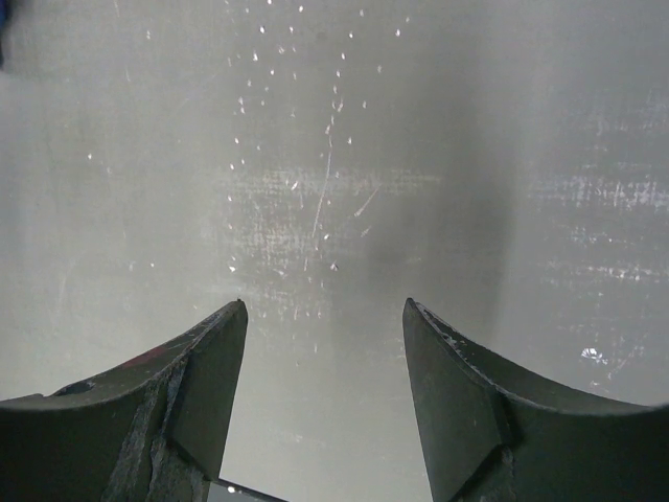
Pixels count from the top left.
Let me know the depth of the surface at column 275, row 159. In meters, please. Looks like 0.192 m.
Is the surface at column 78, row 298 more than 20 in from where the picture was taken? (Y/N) N
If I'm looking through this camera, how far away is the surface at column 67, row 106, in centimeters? Maybe 23.5 cm.
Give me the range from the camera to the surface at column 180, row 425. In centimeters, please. I'd say 8.5 cm.
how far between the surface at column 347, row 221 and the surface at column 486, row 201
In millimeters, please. Straight line: 59 mm.
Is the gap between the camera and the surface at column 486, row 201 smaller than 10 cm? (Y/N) N
